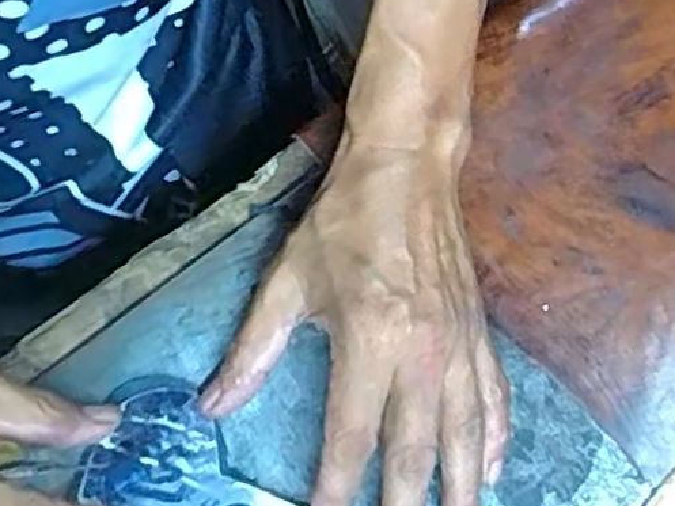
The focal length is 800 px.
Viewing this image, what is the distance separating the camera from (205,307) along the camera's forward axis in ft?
1.22

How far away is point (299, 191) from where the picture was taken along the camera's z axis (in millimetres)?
381

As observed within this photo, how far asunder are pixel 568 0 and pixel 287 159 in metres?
0.16

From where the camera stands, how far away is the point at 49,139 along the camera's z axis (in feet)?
1.19

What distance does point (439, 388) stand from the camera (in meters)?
0.32

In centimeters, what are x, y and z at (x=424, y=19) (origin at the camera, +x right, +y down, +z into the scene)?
(3.6, -9.5, 31.9)

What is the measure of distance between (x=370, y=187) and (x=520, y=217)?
0.282ft

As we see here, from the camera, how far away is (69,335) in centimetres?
38.0

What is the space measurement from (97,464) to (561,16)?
28.6 cm

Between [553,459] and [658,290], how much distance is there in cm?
8.8

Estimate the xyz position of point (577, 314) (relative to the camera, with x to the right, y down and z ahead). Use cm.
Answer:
(11.0, 2.8, 35.7)

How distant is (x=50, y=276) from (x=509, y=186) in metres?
0.35

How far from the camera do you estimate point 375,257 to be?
0.32 metres

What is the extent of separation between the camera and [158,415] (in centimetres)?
35.9

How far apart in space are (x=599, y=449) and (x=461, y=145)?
0.14 metres

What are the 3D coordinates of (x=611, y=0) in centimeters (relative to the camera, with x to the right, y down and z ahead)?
(14.1, -12.9, 38.5)

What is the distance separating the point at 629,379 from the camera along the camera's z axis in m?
0.35

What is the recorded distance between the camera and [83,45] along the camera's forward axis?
0.992ft
